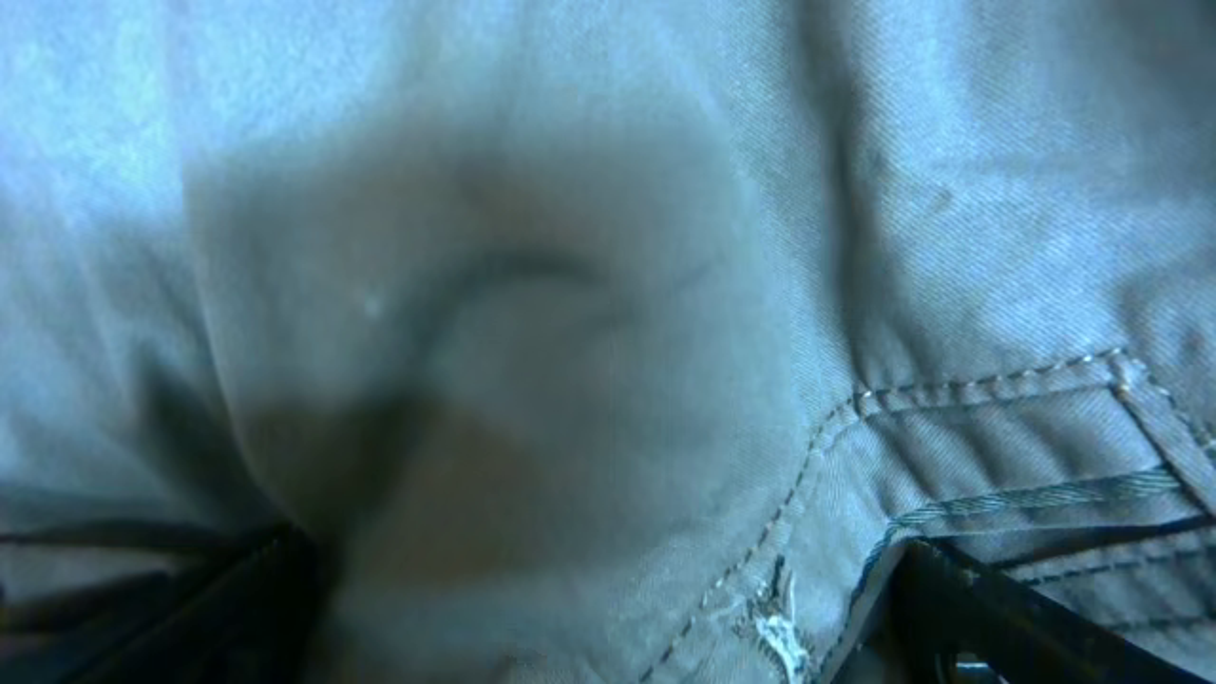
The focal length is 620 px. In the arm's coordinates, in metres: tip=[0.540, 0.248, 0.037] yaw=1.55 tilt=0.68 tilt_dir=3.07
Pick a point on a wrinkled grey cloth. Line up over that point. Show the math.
Wrinkled grey cloth: at (618, 301)
Where the gripper would land: (604, 562)
Gap right in the picture ≈ 0.000 m
Gap up in the picture ≈ 0.038 m
Picture right, in the arm's axes = (cos(yaw), sin(yaw)) = (cos(1.55), sin(1.55)) = (0.021, 1.000)
Picture up, in the arm's axes = (-sin(yaw), cos(yaw)) = (-1.000, 0.021)
Move = gap right · picture right + gap up · picture up = 0.000 · (0.021, 1.000) + 0.038 · (-1.000, 0.021) = (-0.038, 0.001) m
New position = tip + move = (0.540, 0.248) + (-0.038, 0.001) = (0.502, 0.249) m
Length of the move = √((-0.038)² + 0.001²) = 0.038 m
Lined up already (within 0.02 m)? 0.038 ≥ 0.02, so no
